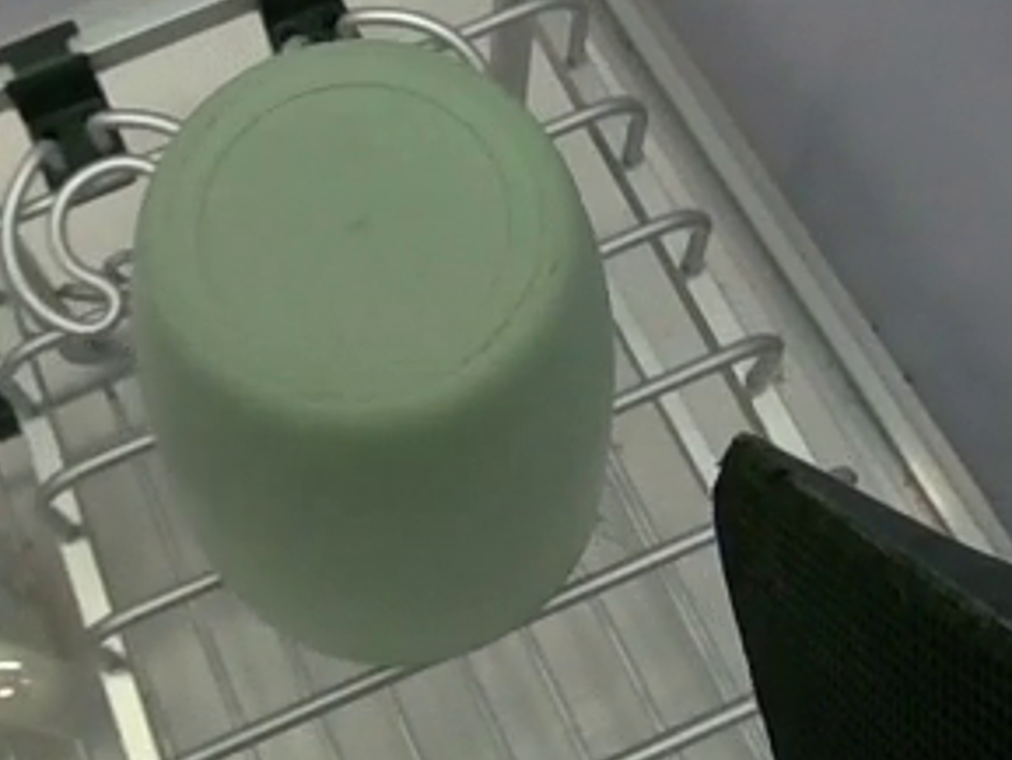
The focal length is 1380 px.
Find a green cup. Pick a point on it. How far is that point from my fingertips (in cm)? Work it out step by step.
Where the fingertips would meet: at (302, 422), depth ≈ 14.9 cm
Green cup: at (369, 285), depth ≈ 16.1 cm
Ahead = object depth − fingertip depth = 16.1 − 14.9 = 1.2 cm
Right of the fingertips ≈ 0.8 cm
Down from the fingertips ≈ -1.5 cm
Distance = √(ahead² + right² + down²) = √(1.2² + 0.8² + (-1.5)²) = 2.1 cm
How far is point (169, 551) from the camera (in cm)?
49.7
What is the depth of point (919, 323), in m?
0.51
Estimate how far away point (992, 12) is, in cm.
40.2
